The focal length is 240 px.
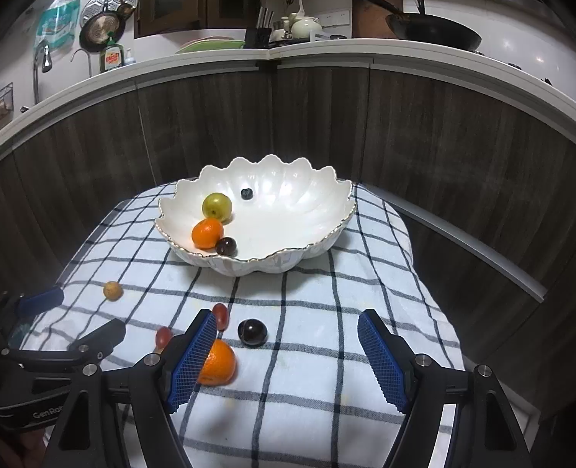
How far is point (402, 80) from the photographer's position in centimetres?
39.5

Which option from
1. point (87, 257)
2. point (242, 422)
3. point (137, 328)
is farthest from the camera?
point (87, 257)

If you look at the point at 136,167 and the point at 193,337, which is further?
the point at 136,167

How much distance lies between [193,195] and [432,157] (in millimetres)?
492

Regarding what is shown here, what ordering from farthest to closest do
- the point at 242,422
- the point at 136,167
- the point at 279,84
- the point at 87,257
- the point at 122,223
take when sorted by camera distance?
the point at 279,84 → the point at 136,167 → the point at 122,223 → the point at 87,257 → the point at 242,422

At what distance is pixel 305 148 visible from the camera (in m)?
0.73

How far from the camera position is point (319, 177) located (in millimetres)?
397

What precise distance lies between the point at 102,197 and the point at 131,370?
0.67m

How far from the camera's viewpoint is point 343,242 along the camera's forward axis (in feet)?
1.09

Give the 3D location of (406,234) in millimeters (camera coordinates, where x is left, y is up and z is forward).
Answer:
(-195, 1, 353)

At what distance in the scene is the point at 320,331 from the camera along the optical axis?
0.22 meters

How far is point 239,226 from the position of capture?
0.37 metres

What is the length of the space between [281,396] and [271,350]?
1.90 inches

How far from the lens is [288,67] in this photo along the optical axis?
2.002 ft

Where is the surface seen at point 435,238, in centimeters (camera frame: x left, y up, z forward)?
(-36.0, -0.6, 49.6)

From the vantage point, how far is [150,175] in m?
0.59

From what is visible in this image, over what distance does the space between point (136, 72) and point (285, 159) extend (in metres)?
0.59

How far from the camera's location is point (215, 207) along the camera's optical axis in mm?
347

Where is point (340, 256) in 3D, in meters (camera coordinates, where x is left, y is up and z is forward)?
(-0.070, -0.030, 0.309)

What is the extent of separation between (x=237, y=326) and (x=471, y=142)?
1.709 feet

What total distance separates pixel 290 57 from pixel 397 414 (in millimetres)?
826

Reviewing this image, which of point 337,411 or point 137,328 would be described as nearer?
point 337,411

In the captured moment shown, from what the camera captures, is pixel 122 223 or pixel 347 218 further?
pixel 122 223
